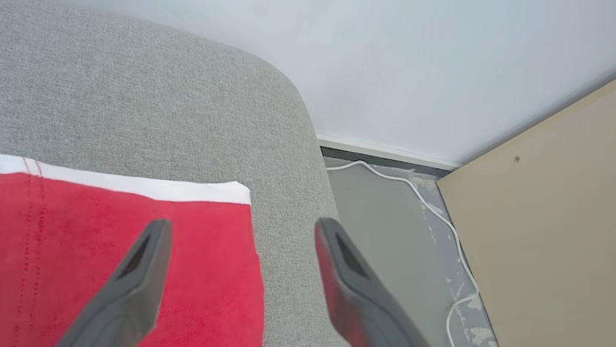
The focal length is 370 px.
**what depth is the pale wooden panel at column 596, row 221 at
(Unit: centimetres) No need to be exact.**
80 centimetres from the camera.

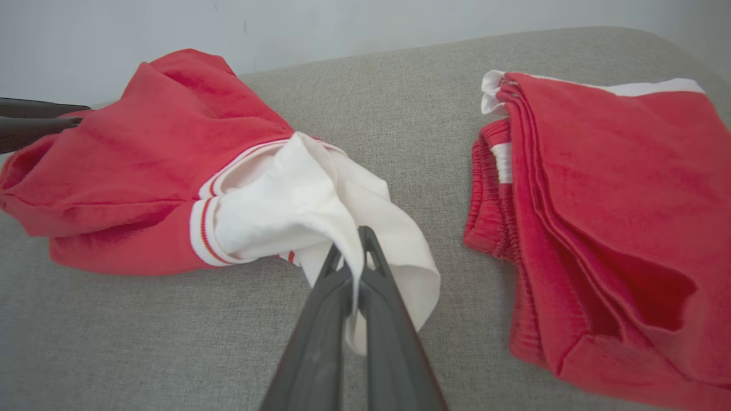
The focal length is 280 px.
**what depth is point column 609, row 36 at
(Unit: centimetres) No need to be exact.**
28 centimetres from the camera.

